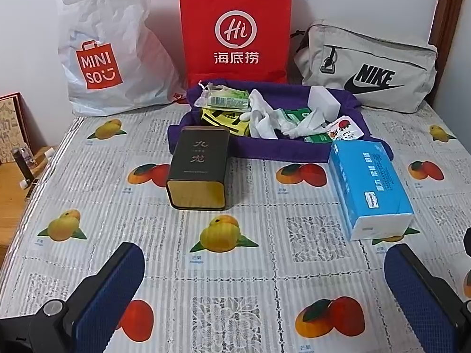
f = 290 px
Q1. Which is the far one, the fruit-print table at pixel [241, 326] or the purple cloth tray?
A1. the purple cloth tray

Q2. How far back from the lens is the blue tissue pack (centimeters)?
A2. 37.8 cm

Q3. How far is the dark tea tin from where the picture was taken (centimeters)?
A3. 38.5 cm

Q4. Measure the width of the dark tea tin from the image. (Unit: centimeters)
A4. 7.7 cm

